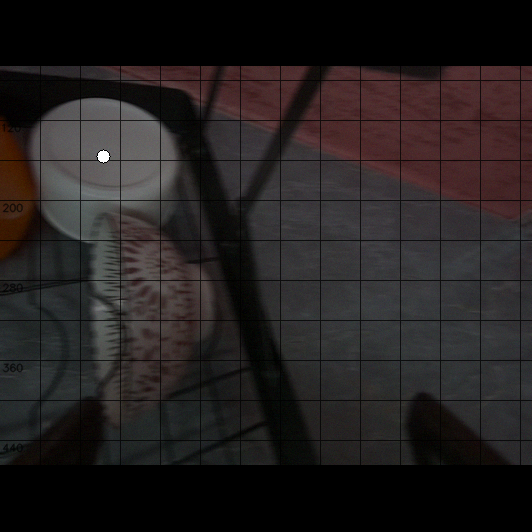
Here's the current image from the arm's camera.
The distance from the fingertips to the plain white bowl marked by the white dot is 197mm.
